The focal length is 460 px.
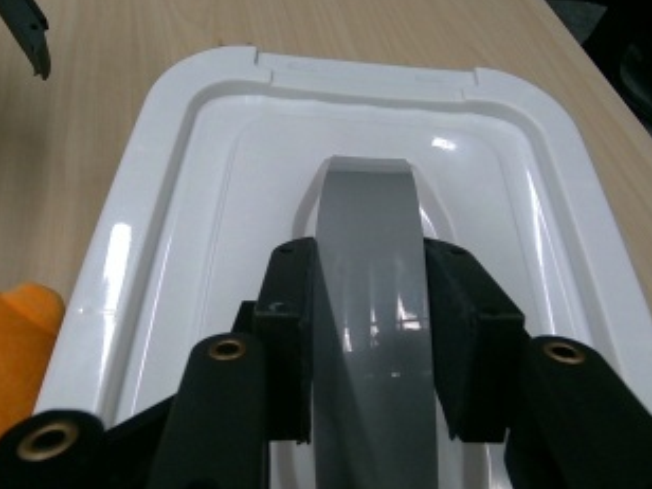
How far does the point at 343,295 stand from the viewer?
9.1 cm

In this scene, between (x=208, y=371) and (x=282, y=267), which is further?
(x=282, y=267)

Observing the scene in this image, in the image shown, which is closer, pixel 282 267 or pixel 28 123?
pixel 282 267

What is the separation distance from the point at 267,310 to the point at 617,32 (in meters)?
1.659

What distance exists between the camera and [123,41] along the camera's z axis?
382 millimetres

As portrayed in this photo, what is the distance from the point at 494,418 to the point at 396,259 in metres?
0.034

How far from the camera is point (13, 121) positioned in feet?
1.072

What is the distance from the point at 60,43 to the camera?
0.373 meters

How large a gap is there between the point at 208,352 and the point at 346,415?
0.030 metres

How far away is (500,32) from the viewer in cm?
44.4

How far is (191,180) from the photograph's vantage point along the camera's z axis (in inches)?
7.10

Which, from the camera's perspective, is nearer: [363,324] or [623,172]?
[363,324]

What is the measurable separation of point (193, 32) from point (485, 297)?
0.398m

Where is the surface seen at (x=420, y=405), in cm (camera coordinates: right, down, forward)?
(1.7, 2.9, 8.3)

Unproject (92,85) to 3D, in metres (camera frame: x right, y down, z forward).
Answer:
(-0.182, -0.124, 0.353)

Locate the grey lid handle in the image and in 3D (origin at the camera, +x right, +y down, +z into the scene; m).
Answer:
(371, 305), at (0.009, 0.012, 0.090)

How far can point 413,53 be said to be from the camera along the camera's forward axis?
1.351ft

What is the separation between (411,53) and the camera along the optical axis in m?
0.412
